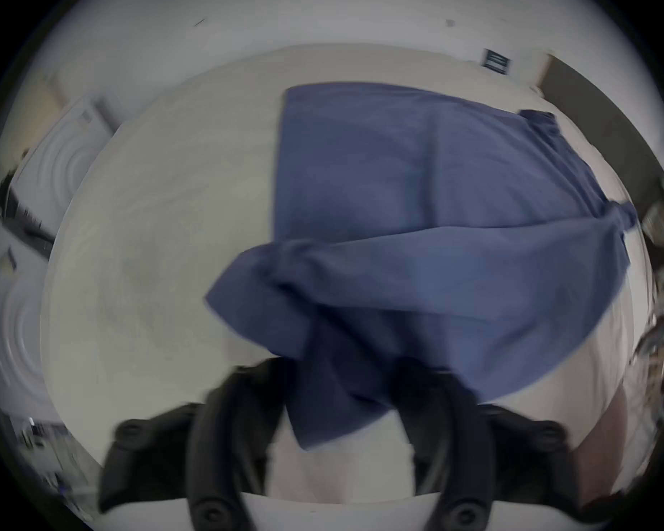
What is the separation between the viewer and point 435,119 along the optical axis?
0.714ft

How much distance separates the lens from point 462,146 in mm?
203

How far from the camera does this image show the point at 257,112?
7.63 inches

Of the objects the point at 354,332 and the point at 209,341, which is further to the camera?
the point at 354,332

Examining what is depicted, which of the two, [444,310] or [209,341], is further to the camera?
[444,310]

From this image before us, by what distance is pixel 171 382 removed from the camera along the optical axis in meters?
0.098

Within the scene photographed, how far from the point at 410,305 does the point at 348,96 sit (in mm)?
240

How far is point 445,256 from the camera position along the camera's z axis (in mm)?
156

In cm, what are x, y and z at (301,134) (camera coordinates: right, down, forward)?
(-3.1, -13.0, 17.6)

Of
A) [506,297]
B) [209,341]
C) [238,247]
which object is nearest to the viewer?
[209,341]

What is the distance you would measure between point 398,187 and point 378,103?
0.134 meters

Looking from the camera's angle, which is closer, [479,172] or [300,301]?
[300,301]

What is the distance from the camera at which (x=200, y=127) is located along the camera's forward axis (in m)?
0.199

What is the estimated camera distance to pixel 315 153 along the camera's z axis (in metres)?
0.192

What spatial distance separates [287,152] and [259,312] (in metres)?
0.137

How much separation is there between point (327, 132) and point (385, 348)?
22.7 centimetres

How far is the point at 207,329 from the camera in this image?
0.366ft

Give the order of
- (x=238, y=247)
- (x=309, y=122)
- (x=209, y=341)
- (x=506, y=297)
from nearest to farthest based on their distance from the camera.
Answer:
1. (x=209, y=341)
2. (x=238, y=247)
3. (x=506, y=297)
4. (x=309, y=122)

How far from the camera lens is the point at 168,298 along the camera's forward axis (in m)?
0.119

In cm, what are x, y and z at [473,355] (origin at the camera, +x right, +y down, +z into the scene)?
(12.7, 8.1, 14.4)

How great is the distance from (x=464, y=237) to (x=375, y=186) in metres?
0.097

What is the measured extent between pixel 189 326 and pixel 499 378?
0.267 metres

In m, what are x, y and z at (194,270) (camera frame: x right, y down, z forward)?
(-0.099, 0.003, 0.126)
